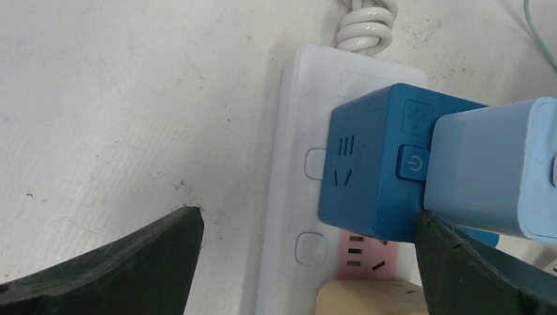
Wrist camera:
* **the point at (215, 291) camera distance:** 21.6 cm
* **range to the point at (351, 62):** 20.8 cm
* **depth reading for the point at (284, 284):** 19.5 cm
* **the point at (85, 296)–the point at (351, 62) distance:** 16.6 cm
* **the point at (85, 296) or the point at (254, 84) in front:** the point at (85, 296)
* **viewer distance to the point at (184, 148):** 21.8 cm
